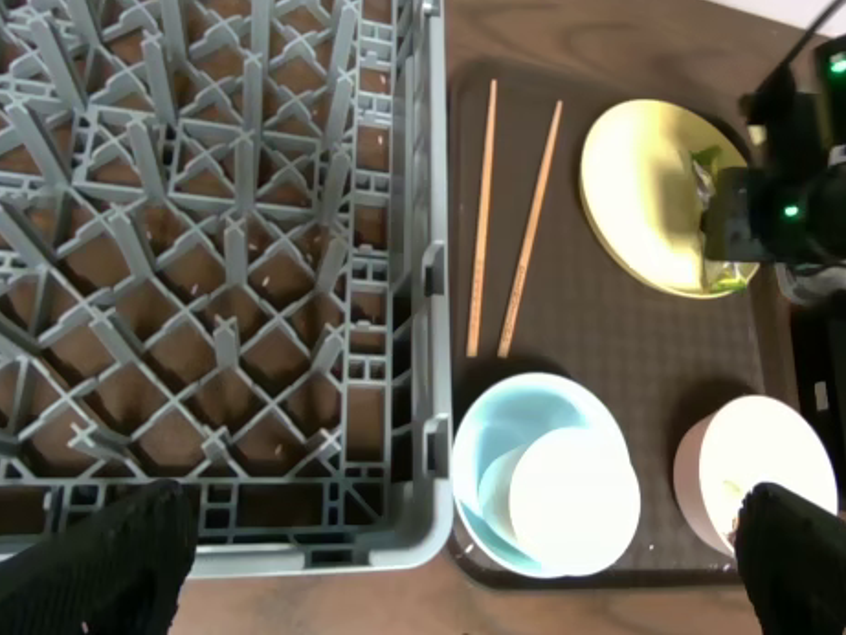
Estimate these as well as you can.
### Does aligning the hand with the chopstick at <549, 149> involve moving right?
yes

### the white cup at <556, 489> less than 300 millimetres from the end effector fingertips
yes

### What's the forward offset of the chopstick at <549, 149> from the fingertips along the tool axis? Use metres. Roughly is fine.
0.43 metres

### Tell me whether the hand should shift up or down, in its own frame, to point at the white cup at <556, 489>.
down

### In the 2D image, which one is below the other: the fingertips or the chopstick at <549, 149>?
the fingertips

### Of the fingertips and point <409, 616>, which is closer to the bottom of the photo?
point <409, 616>

